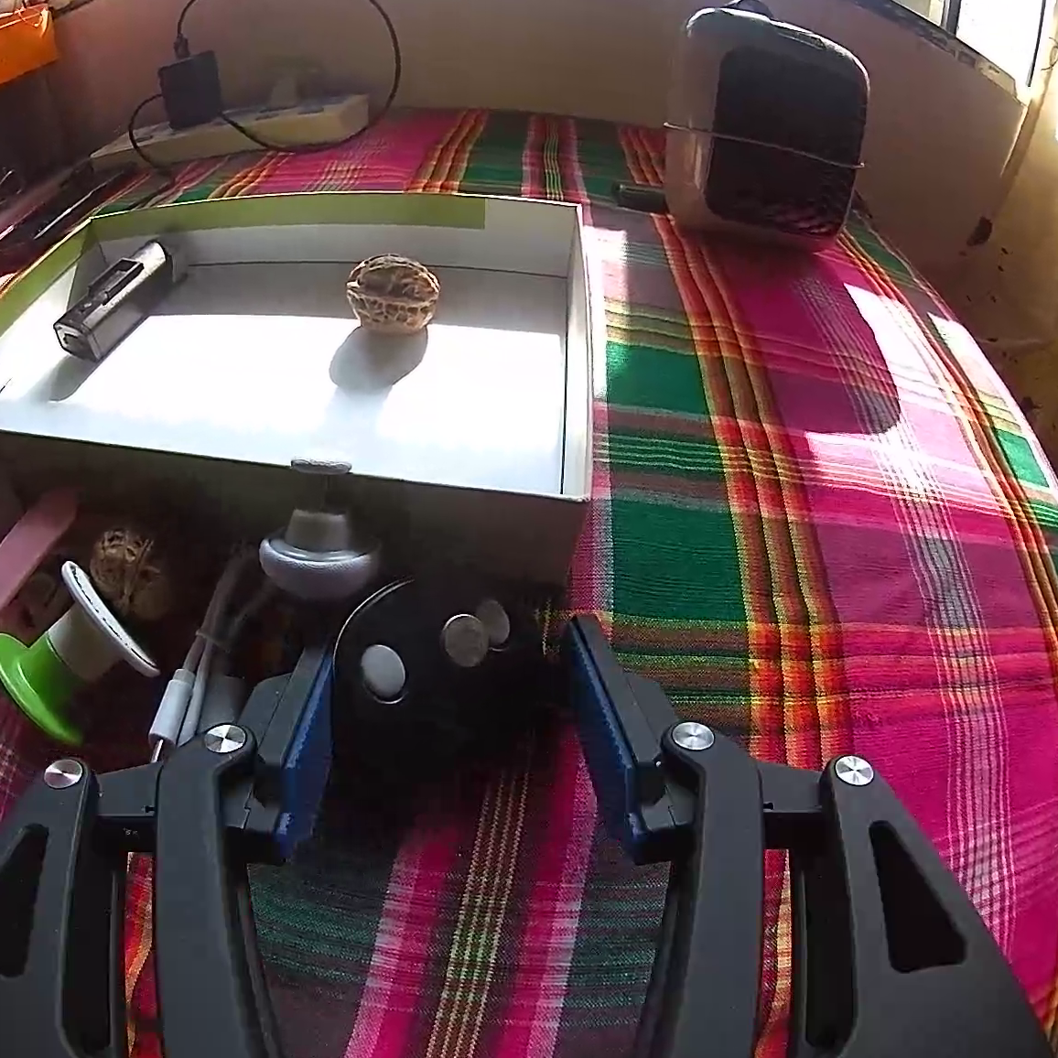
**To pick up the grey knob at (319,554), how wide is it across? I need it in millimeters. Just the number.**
19

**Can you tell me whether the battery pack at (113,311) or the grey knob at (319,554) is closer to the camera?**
grey knob

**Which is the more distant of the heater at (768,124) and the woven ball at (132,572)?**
heater

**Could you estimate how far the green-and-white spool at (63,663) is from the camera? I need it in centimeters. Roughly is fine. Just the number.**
10

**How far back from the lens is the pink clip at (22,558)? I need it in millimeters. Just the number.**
115

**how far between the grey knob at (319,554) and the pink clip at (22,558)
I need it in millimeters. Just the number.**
86

